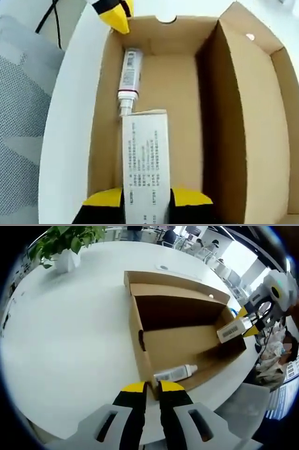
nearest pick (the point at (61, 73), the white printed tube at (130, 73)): the white printed tube at (130, 73)
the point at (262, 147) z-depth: 0.160 metres
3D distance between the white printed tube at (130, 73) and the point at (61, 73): 0.154 metres
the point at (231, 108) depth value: 0.179 metres
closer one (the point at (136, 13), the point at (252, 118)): the point at (252, 118)
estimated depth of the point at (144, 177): 0.089 metres
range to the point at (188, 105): 0.252 metres
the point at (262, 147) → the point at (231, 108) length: 0.059 metres
